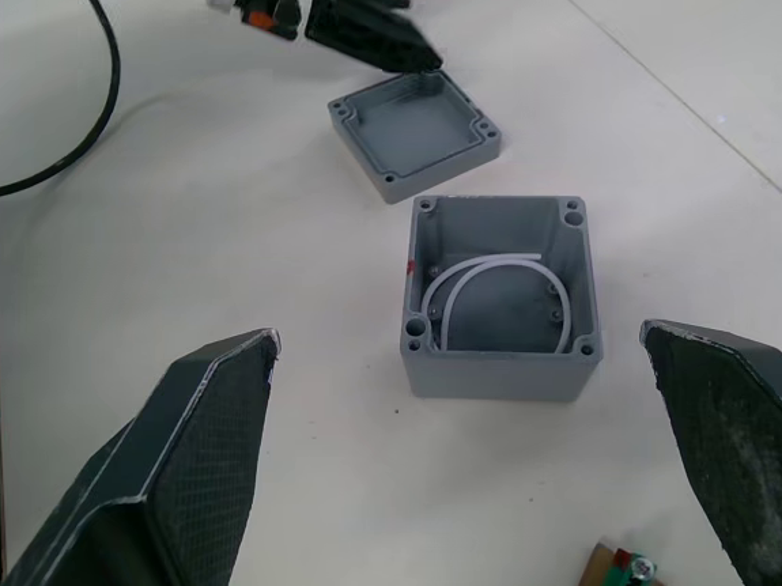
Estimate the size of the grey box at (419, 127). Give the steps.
Actual span ≈ 7.1 cm
Edges: (355, 156), (473, 103)
Span in the image = √((473 - 355)² + (156 - 103)²) = 129 px
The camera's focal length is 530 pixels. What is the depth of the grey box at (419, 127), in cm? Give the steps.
Distance from the camera = focal length × actual span / span in the image = 530 × 7.1 / 129 = 29.2 cm
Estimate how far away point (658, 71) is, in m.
0.306
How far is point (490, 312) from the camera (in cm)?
22.3
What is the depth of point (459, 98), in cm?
29.5
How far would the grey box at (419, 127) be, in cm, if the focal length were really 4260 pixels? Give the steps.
Distance from the camera = focal length × actual span / span in the image = 4260 × 7.1 / 129 = 234.5 cm
